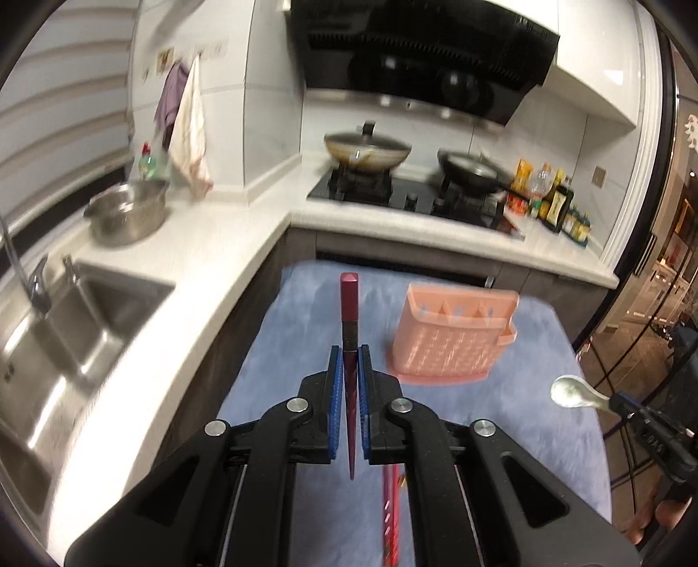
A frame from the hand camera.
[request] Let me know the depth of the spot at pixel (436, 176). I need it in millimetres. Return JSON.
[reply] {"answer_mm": 1135}
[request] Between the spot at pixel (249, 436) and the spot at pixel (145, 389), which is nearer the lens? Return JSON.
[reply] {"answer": "spot at pixel (249, 436)"}
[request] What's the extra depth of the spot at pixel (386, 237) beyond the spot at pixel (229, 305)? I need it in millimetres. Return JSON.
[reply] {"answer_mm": 306}
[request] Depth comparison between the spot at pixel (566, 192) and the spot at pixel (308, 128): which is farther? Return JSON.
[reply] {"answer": "spot at pixel (308, 128)"}
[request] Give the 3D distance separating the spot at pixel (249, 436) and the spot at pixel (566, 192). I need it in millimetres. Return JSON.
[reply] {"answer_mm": 1278}
